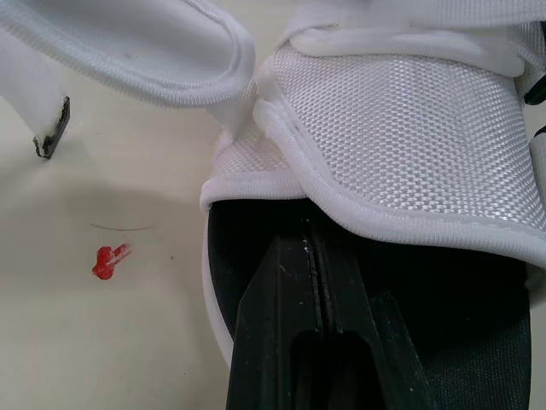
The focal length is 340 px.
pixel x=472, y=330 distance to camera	8.6 centimeters
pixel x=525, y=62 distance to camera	8.9 centimeters
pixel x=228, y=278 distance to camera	9.5 centimeters
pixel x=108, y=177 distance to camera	13.2 centimeters
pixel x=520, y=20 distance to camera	7.9 centimeters
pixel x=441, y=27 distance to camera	8.6 centimeters
